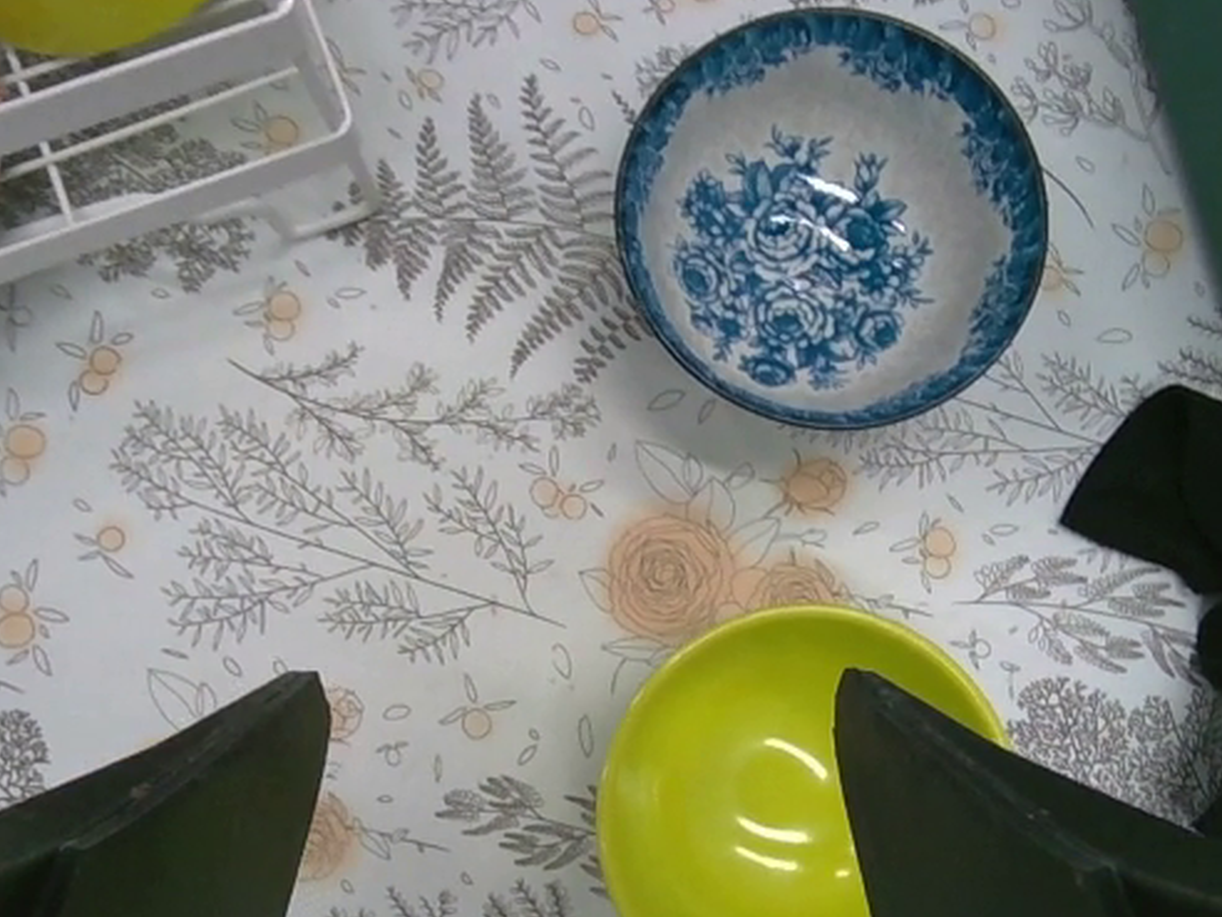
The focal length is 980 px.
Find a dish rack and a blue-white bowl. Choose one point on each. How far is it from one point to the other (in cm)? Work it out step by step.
Dish rack: at (252, 38), depth ≈ 21.4 cm
Blue-white bowl: at (830, 212), depth ≈ 31.0 cm
Gap in the image plane ≈ 15.2 cm
Depth gap = 31.0 - 21.4 = 9.6 cm
Straight-line distance = sqrt(gap in the image plane^2 + depth gap^2) = sqrt(15.2^2 + 9.6^2) = 18.0 cm
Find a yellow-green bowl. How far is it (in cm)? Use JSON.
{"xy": [731, 875], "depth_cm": 28.4}
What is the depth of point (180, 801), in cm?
9.6
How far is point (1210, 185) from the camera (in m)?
0.311
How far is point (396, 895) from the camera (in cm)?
30.6
